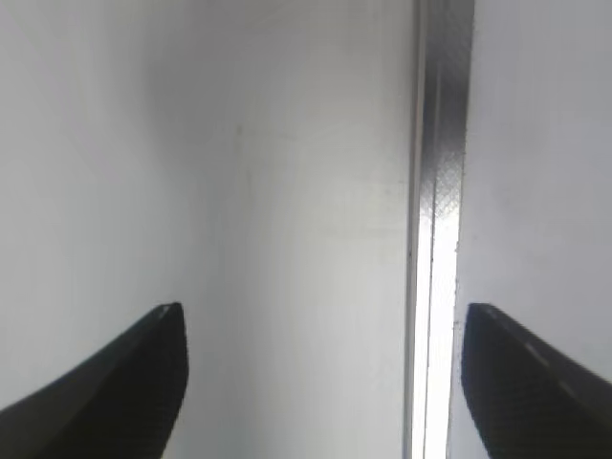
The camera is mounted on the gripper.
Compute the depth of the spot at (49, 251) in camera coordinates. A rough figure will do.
21 cm
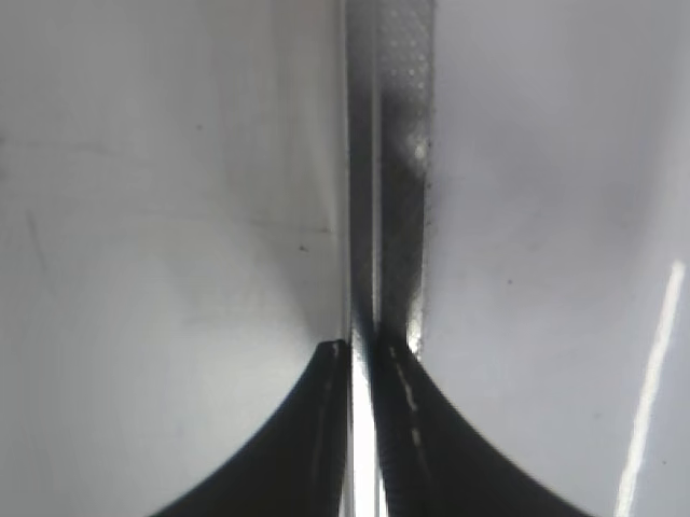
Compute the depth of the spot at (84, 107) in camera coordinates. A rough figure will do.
10 cm
